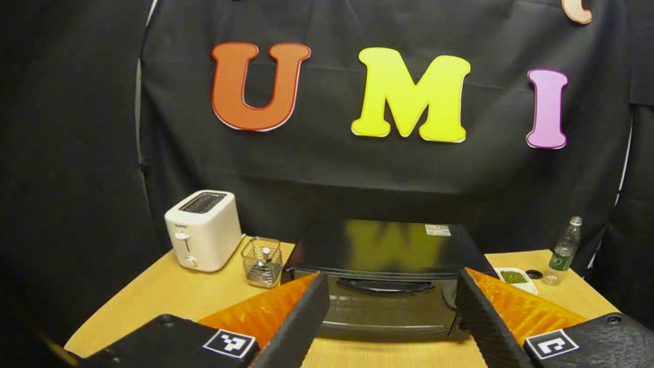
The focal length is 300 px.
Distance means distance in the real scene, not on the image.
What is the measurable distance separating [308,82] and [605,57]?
0.99m

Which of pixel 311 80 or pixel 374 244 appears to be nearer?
pixel 374 244

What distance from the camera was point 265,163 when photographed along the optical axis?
82.0 cm

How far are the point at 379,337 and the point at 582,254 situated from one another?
89.3 cm

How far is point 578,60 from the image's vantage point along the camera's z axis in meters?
0.56

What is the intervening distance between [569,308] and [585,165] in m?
0.57

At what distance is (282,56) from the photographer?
747 millimetres

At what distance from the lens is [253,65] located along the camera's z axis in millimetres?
758

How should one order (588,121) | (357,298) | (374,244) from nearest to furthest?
(357,298), (374,244), (588,121)

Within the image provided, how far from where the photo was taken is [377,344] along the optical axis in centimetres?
41.5

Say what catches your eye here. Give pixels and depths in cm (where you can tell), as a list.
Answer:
- small wire basket [263, 261]
- electric oven [384, 261]: 39.9 cm
- water bottle [565, 248]

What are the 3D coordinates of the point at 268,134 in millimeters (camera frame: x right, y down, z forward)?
(-170, -152, 802)

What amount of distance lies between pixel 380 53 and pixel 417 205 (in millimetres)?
506

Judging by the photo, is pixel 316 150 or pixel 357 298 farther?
pixel 316 150

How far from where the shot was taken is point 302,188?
827mm

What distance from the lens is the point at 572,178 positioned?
67.7 centimetres

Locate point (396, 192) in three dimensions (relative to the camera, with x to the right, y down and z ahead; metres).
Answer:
(0.193, 0.029, 0.797)

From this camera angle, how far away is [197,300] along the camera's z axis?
0.51m
